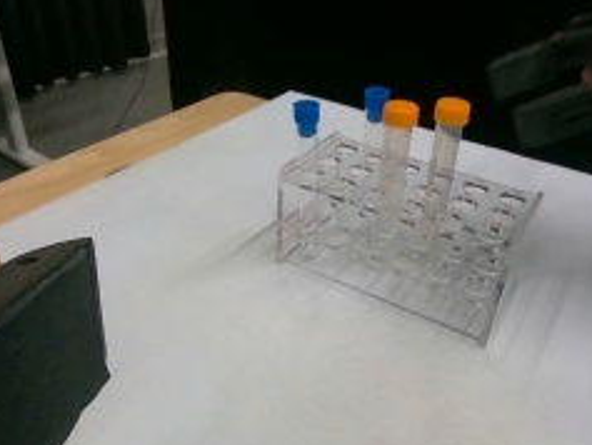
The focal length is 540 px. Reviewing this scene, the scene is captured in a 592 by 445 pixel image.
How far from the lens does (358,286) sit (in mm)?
368

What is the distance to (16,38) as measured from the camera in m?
2.057

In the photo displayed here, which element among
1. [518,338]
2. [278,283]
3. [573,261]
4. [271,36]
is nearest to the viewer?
[518,338]

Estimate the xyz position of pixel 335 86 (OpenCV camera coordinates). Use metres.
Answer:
(0.096, -0.323, 1.295)

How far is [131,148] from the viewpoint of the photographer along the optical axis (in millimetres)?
572

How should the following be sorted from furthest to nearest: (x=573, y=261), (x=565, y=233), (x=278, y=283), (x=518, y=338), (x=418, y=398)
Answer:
(x=565, y=233)
(x=573, y=261)
(x=278, y=283)
(x=518, y=338)
(x=418, y=398)

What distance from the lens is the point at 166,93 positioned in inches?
90.41

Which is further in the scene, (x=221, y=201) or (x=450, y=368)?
(x=221, y=201)

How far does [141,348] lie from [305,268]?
0.414ft

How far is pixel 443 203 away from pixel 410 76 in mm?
851

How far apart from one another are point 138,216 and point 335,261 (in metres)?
0.162

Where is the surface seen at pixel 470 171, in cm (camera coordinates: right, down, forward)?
(17.0, -5.0, 52.3)

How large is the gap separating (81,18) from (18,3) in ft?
0.850

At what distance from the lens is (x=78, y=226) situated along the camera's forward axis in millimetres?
418

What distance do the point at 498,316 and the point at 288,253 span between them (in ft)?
0.495

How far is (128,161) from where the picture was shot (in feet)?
1.806

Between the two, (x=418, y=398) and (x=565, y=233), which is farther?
(x=565, y=233)

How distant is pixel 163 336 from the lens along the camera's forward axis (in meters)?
0.324

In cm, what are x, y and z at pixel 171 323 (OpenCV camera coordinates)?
(-7.6, 6.2, 33.3)

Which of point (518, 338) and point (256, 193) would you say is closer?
point (518, 338)

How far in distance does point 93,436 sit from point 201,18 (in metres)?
1.369

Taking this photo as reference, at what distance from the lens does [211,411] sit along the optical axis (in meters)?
0.280

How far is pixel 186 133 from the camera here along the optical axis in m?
0.610
